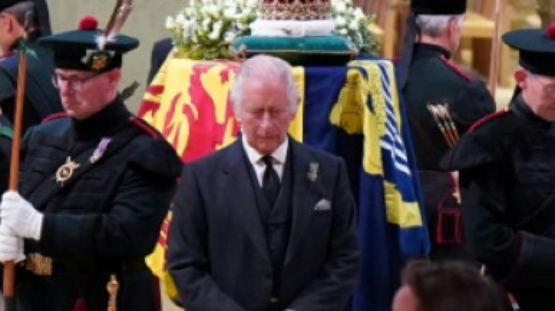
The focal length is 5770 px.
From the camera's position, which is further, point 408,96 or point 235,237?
point 408,96

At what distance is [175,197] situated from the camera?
654 inches

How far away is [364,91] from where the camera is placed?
700 inches

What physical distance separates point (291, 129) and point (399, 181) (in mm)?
368

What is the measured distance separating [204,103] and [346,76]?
0.86 m

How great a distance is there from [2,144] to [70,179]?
2.03 feet

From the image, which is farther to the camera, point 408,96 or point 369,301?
point 408,96

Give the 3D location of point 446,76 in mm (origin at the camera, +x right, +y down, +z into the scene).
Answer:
(617, -287, 21034)

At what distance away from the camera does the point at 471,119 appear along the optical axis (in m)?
21.0

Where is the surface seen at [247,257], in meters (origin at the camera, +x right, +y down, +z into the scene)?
(-0.08, 0.29, 16.26)

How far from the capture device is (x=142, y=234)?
16.6 m

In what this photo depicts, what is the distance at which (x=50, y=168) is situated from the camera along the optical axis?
16.8 meters

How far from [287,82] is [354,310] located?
1.72 metres

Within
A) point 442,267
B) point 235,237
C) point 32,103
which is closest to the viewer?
point 442,267

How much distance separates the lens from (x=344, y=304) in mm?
16464

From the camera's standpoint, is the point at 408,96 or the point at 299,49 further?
the point at 408,96

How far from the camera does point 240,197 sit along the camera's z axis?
53.5ft

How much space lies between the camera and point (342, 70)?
702 inches

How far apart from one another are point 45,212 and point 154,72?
228 inches

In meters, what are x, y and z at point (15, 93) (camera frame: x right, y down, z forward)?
(-0.87, -0.20, 19.18)

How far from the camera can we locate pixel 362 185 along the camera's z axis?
1784 centimetres

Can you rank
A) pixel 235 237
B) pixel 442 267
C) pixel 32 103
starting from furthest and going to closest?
1. pixel 32 103
2. pixel 235 237
3. pixel 442 267

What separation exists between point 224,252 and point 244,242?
0.29 feet
